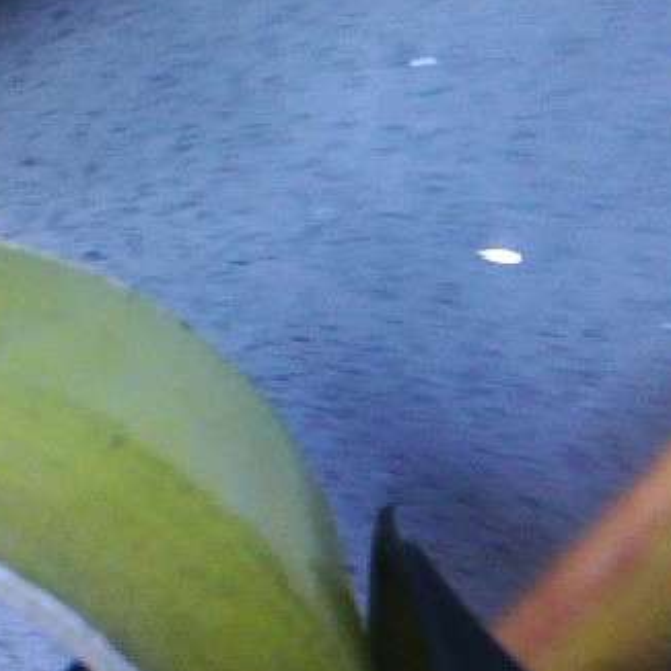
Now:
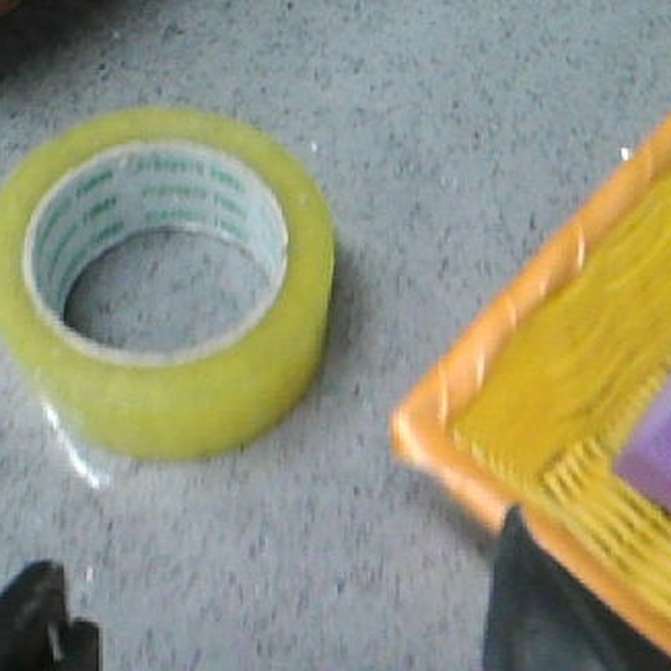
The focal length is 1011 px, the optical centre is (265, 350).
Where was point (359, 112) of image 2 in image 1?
[400, 131]
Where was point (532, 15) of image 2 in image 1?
[663, 3]
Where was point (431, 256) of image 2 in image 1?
[456, 362]
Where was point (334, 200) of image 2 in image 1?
[347, 263]
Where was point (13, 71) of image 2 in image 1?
out of view
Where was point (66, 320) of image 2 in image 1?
out of view
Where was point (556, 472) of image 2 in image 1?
out of view
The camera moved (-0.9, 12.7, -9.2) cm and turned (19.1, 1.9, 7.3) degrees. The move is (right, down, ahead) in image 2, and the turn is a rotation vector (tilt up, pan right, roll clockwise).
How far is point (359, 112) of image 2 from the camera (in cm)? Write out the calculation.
Match in image 1: (400, 131)
Lens distortion: small
Corrected for the turn = (400, 131) rotated by (-19.1, -1.9, -7.3) degrees = (357, 458)
Shift in y = 458 - 112 = 346 px
Pixels from centre = 458 - 350 = 108 px
Depth = (focal length × move down - pixels from centre × move ahead) / shift = (1011 × 12.7 - 108 × (-9.2)) / 346 = (12839.7 - (-993.6)) / 346 = 13833.3 / 346 = 40.0 cm
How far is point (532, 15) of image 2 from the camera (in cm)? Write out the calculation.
Match in image 1: (663, 3)
Lens distortion: small
Corrected for the turn = (663, 3) rotated by (-19.1, -1.9, -7.3) degrees = (579, 312)
Shift in y = 312 - 15 = 297 px
Pixels from centre = 312 - 350 = -38 px
Depth = (focal length × move down - pixels from centre × move ahead) / shift = (1011 × 12.7 - (-38) × (-9.2)) / 297 = (12839.7 - 349.6) / 297 = 12490.1 / 297 = 42.1 cm
